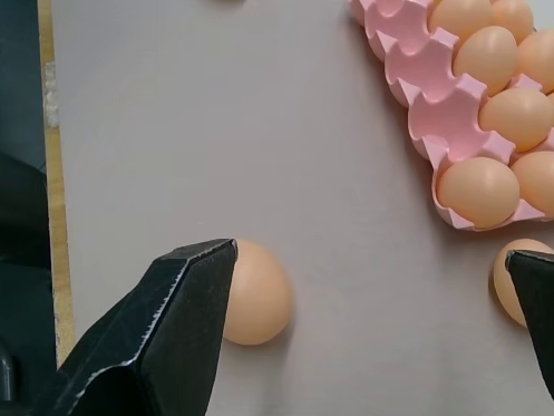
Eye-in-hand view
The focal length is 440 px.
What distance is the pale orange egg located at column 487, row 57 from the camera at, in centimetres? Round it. 28 cm
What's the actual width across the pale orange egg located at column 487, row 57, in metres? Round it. 0.04 m
